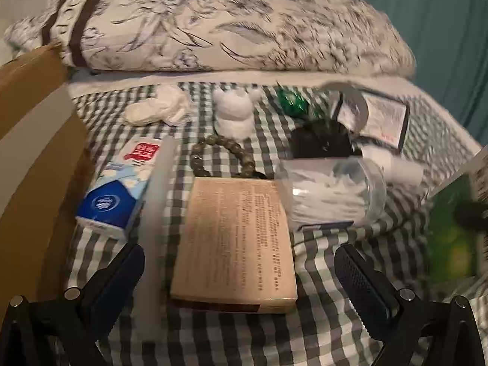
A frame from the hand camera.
distance from camera to the white tube = 187 millimetres
the tan box width = 73 millimetres
the tan box observed depth = 145 millimetres
